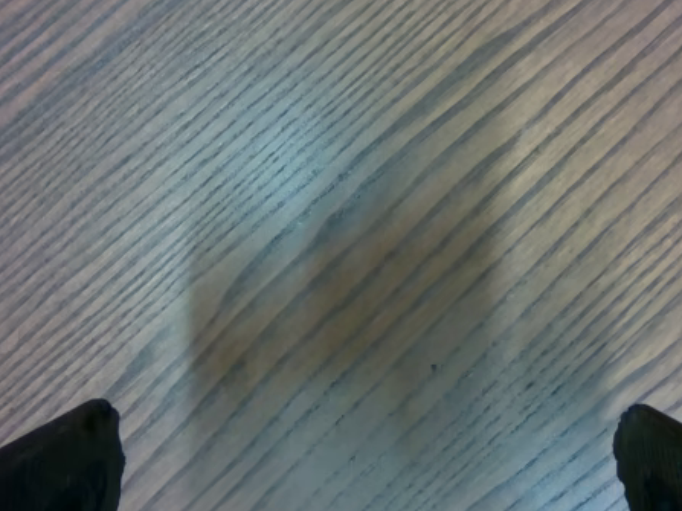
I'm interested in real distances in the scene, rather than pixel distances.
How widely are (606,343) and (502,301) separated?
4.2 centimetres

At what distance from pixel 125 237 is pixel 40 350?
49 millimetres

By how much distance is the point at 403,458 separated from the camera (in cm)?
17.9

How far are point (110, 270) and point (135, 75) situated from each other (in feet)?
0.219

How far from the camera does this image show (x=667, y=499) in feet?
0.251

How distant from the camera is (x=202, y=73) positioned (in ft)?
0.558

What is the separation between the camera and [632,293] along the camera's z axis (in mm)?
173

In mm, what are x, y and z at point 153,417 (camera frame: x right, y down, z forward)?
(-65, 57, 179)

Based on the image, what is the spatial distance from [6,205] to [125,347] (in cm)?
6.2

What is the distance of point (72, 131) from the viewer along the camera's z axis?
0.172 meters

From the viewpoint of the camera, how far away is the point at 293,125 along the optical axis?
171 millimetres

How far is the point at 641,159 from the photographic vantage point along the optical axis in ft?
0.555

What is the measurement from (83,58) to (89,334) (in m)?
0.094

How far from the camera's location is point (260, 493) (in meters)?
0.181

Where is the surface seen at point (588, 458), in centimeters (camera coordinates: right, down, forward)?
(9.2, 7.6, 17.8)

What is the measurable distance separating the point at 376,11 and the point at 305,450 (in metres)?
0.156

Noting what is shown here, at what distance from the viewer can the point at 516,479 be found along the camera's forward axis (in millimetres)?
179

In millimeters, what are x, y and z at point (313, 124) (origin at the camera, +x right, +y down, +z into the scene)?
(-9, -45, 171)
